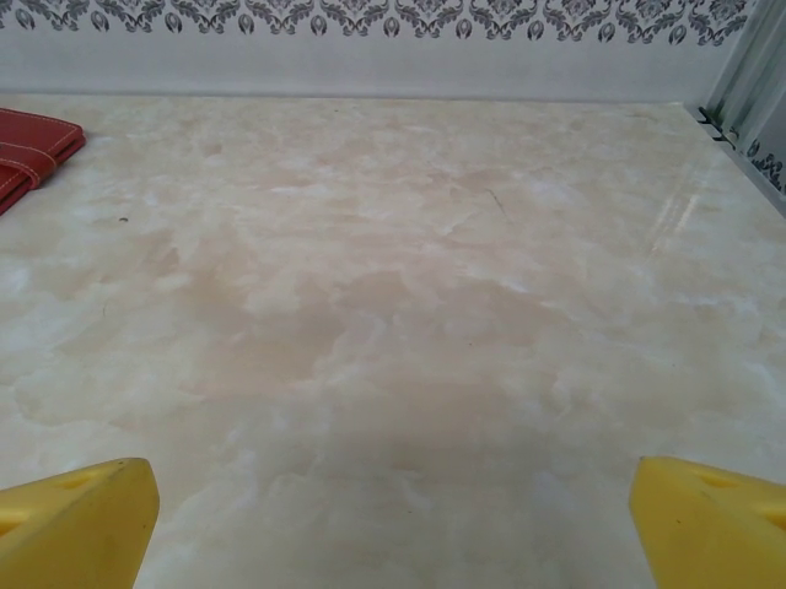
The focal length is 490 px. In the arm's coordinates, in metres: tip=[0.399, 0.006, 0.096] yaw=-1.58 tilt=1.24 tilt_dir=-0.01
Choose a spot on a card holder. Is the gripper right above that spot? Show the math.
Card holder: at (31, 147)
Going straight down, the gripper lands: below the image
Error right in the image ≈ -0.231 m
Error up in the image ≈ 0.244 m
Image right, in the arm's axes = (cos(yaw), sin(yaw)) = (cos(-1.58), sin(-1.58)) = (-0.009, -1.000)
Image up, in the arm's axes = (-sin(yaw), cos(yaw)) = (1.000, -0.009)
Move = error right × image right + error up × image up = -0.231 × (-0.009, -1.000) + 0.244 × (1.000, -0.009) = (0.246, 0.229) m
New position = tip + move = (0.399, 0.006) + (0.246, 0.229) = (0.645, 0.235) m
Length of the move = √(0.246² + 0.229²) = 0.336 m
Lined up (within 0.02 m)? 0.336 ≥ 0.02, so no
